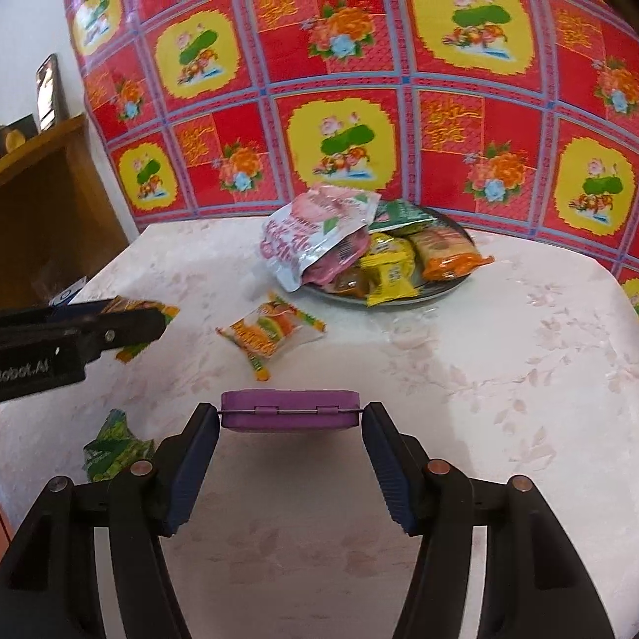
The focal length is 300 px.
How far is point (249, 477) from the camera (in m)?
0.140
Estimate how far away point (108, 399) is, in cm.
19.2
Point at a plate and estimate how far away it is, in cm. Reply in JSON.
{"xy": [429, 291], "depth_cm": 19.4}
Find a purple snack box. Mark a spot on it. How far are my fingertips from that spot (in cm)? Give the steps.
Where the fingertips would meet: pixel (294, 412), depth: about 12.9 cm
Purple snack box: pixel (251, 409), depth: about 11.0 cm
Forward = object depth - fingertip depth = 11.0 - 12.9 = -1.9 cm
Right of the fingertips: about -1.6 cm
Down from the fingertips: about -0.7 cm
Straight-line distance = sqrt(forward^2 + right^2 + down^2) = sqrt((-1.9)^2 + (-1.6)^2 + (-0.7)^2) = 2.6 cm
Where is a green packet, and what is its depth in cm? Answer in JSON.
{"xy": [396, 216], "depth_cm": 23.2}
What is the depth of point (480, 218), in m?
0.266
